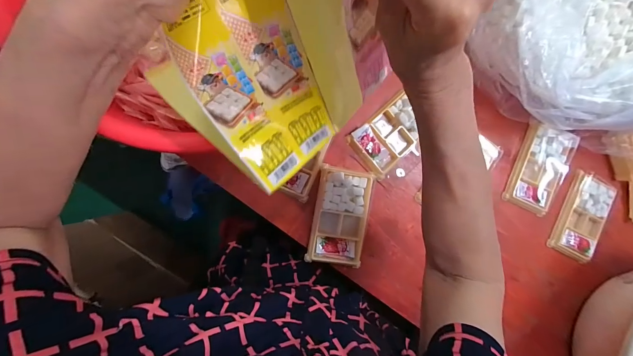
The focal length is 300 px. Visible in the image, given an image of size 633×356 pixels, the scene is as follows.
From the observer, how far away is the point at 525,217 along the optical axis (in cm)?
47.7

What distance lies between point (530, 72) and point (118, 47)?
432mm

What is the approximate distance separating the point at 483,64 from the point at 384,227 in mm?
269

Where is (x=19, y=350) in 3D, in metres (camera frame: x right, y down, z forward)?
(-0.168, 0.097, 0.168)

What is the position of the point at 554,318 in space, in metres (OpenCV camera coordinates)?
(0.386, 0.228, 0.484)

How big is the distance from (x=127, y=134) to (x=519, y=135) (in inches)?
20.90

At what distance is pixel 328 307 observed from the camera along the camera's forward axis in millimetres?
318

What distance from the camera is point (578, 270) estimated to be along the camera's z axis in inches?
19.54

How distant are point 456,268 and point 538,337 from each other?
1.130ft

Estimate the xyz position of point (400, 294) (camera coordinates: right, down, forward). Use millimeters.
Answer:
(123, 171, 436)

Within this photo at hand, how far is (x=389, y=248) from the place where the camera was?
0.440 meters

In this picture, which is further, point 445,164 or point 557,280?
point 557,280

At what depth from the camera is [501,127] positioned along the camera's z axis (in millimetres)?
466

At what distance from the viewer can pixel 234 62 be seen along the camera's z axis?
201mm

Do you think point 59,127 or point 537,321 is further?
point 537,321

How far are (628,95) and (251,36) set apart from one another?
18.61 inches

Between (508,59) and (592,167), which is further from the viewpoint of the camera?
(592,167)

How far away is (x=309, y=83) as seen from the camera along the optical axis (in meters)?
0.234

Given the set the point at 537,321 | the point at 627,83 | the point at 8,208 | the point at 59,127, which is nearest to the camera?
the point at 59,127

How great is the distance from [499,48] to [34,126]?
1.567ft

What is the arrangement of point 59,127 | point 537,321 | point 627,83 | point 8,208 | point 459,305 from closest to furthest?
point 59,127 < point 8,208 < point 459,305 < point 627,83 < point 537,321

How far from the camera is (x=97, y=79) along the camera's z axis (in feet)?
0.532

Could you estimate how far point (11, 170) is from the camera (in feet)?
0.610
